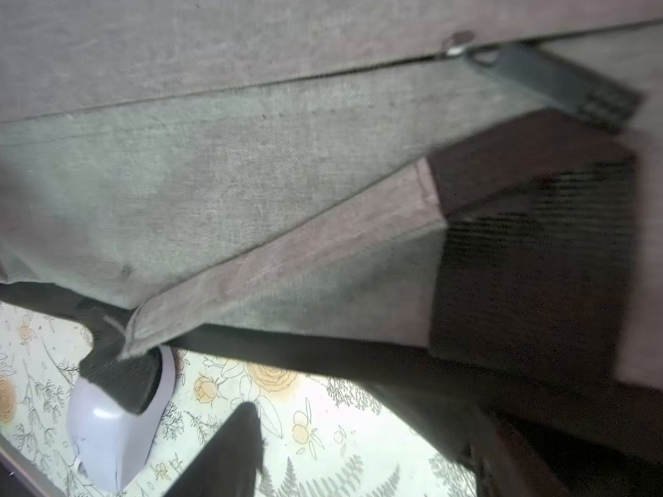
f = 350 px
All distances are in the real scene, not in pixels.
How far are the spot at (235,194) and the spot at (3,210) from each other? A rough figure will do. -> ~13 centimetres
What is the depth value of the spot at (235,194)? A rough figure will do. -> ~11 centimetres
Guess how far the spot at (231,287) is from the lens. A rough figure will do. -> ~11 centimetres
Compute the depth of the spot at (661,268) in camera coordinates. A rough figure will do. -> ~7 centimetres
